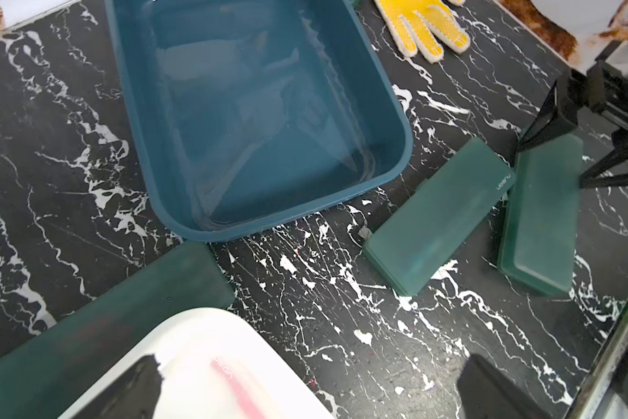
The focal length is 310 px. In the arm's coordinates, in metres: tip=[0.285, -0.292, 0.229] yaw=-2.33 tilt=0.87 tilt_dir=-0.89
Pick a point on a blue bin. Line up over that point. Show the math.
Blue bin: pixel (269, 124)
Going straight down, the gripper lands at: (279, 347)
Offset right in the image ≈ -0.021 m
Offset up in the image ≈ 0.227 m
Image right, in the arm's axes = (cos(yaw), sin(yaw)) = (cos(-2.33), sin(-2.33)) = (-0.688, -0.725)
Image up, in the arm's axes = (-sin(yaw), cos(yaw)) = (0.725, -0.688)
Move = offset right × image right + offset up × image up = -0.021 × (-0.688, -0.725) + 0.227 × (0.725, -0.688) = (0.179, -0.141) m
Goal = tip + move = (0.285, -0.292) + (0.179, -0.141) = (0.464, -0.433) m
Distance to move = √(0.179² + (-0.141)²) = 0.228 m
Lined up before the move (within 0.02 m)? 0.228 ≥ 0.02, so no
